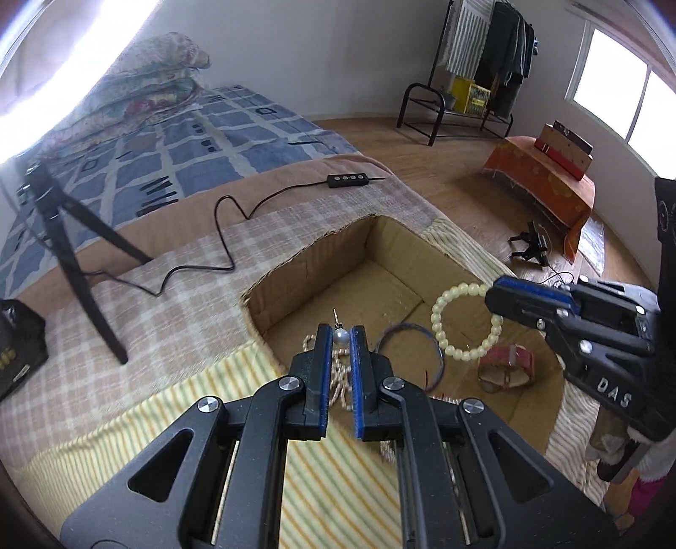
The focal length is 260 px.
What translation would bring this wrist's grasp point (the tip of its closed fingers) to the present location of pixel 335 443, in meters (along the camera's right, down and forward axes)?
(-0.002, 0.104, 0.039)

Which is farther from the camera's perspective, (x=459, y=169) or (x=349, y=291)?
(x=459, y=169)

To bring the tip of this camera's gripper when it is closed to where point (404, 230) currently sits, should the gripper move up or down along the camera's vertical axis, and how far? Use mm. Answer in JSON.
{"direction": "up", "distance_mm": 70}

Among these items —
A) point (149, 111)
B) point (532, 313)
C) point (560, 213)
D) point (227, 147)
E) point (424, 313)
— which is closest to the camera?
point (532, 313)

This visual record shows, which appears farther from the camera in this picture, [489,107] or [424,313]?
[489,107]

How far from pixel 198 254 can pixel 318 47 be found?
1528mm

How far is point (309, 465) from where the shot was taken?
155 millimetres

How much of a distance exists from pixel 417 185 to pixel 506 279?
108.8 cm

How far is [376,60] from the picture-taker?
53.59 inches

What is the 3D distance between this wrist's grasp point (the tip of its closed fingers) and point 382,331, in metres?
0.116

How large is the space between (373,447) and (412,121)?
2.148 m

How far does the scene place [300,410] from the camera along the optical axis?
0.071m

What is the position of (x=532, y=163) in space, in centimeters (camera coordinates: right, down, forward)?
(107.3, -57.3, 106.7)

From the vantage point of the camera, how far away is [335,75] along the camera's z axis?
133.5 centimetres

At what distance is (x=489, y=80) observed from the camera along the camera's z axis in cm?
151.4

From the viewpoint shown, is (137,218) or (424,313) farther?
(137,218)

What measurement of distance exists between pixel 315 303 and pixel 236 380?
0.104m

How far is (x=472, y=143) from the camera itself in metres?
1.816

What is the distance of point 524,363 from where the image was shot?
6.47 inches

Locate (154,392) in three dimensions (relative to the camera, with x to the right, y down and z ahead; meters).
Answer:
(-0.161, 0.110, 0.164)

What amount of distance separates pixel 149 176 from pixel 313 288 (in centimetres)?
44.7

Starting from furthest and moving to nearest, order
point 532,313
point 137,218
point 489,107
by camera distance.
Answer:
point 489,107 → point 137,218 → point 532,313

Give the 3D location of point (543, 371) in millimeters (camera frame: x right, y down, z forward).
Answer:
(205, 105, 185)

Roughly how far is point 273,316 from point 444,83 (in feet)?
7.028

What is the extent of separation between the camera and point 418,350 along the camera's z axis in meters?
0.229

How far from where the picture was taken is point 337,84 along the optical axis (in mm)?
1395

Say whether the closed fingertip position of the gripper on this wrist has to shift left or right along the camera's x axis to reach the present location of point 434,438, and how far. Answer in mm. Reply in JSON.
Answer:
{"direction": "right", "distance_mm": 25}
